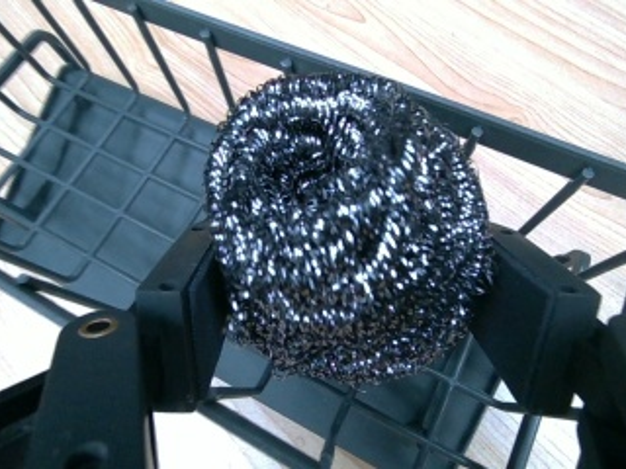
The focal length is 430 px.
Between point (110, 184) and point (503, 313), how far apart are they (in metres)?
0.169

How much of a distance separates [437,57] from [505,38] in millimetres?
41

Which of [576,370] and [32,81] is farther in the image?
[32,81]

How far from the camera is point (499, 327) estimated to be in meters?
0.083

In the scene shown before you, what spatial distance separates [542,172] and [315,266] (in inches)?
7.21

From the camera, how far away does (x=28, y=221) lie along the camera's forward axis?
0.183 m

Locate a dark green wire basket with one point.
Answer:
[94,184]

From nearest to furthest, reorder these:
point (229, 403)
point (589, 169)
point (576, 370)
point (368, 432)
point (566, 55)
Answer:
point (576, 370) < point (589, 169) < point (368, 432) < point (229, 403) < point (566, 55)

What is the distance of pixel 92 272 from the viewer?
0.611 feet

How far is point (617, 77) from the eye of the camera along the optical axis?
225 millimetres

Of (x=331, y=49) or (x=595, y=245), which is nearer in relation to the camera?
(x=595, y=245)

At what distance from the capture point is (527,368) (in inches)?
2.90

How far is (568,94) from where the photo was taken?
0.223 m

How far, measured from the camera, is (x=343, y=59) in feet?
0.789

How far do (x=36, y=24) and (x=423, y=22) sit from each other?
240 millimetres

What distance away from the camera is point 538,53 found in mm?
233

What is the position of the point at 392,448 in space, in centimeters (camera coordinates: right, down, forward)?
(2.9, 8.0, 15.8)

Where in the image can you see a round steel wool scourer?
[349,213]

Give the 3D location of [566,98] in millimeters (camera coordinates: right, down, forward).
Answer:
(133, -71, 222)
